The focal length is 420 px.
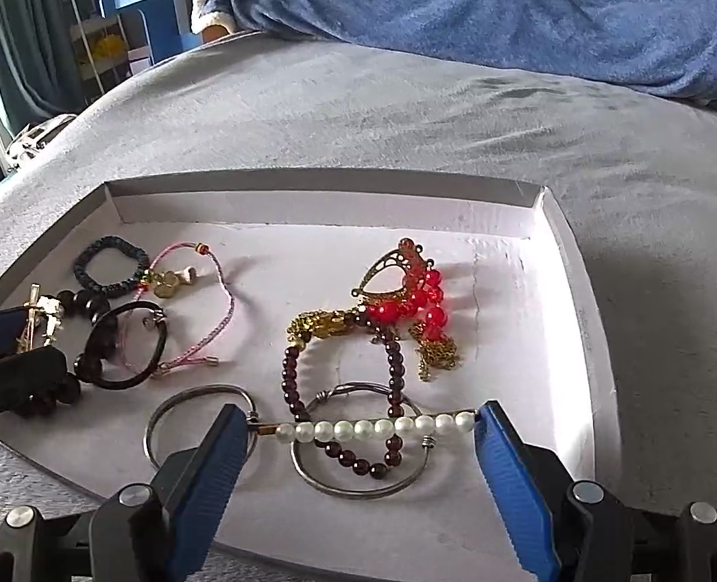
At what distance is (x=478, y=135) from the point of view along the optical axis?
362mm

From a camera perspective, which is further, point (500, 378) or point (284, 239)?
point (284, 239)

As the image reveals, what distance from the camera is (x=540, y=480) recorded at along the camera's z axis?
7.5cm

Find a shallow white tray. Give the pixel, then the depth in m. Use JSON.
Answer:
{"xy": [322, 208], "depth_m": 0.239}

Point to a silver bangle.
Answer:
[363, 485]

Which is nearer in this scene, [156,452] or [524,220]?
[156,452]

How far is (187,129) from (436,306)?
0.387 meters

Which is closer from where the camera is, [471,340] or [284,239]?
[471,340]

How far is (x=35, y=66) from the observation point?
1263 mm

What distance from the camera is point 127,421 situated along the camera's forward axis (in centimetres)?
15.3

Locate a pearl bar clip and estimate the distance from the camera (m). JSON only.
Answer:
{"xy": [370, 428], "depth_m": 0.123}

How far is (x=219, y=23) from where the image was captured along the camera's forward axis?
2.615ft

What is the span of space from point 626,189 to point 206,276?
31.8 cm

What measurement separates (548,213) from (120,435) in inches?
8.73

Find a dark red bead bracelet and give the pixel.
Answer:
(289, 379)

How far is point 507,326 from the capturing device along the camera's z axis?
18.0 cm

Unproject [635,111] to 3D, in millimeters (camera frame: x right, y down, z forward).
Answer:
(388, -256, 460)

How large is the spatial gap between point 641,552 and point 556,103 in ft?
1.706

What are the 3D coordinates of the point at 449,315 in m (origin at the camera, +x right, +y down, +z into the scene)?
(0.041, 0.011, 0.186)

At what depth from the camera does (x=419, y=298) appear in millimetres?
187

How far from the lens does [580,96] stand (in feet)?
1.603
